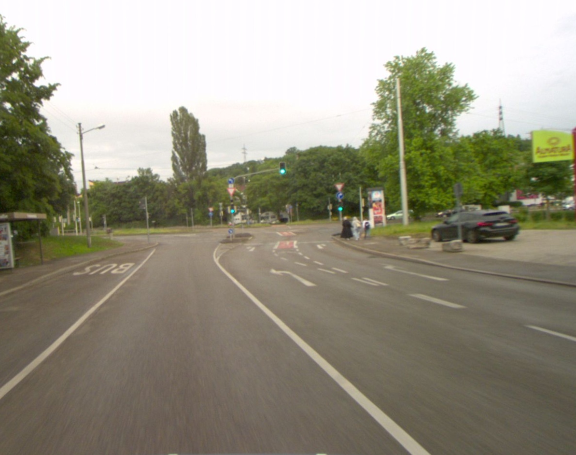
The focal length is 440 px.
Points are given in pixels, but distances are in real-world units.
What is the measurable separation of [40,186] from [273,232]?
26.3 m

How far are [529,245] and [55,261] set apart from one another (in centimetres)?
2208

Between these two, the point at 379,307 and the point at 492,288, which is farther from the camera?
the point at 492,288

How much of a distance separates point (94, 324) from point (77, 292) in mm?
4790

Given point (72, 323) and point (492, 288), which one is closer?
point (72, 323)

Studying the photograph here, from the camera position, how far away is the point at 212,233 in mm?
48476

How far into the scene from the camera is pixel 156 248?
110ft

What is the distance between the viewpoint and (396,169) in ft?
159

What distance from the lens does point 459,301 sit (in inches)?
383

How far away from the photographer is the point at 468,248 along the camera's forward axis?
65.4ft

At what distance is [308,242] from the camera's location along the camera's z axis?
32.7 meters

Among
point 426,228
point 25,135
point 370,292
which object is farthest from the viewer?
point 426,228

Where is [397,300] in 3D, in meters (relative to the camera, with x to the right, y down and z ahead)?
(2.03, 1.49, 9.75)

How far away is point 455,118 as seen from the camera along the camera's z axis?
4804 centimetres

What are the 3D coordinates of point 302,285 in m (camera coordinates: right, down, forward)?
(0.23, 1.54, 12.21)

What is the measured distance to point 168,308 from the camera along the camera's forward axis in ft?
29.8

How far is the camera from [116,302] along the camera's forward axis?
991 cm

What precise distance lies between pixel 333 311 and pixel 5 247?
1402 centimetres

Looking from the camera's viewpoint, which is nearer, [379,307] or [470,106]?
[379,307]

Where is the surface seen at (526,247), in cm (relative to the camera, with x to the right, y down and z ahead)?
(817, 75, 1881)

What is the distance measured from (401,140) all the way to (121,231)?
41374mm

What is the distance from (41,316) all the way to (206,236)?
36679mm

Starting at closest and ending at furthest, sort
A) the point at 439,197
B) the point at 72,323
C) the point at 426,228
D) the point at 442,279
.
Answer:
the point at 72,323 < the point at 442,279 < the point at 426,228 < the point at 439,197
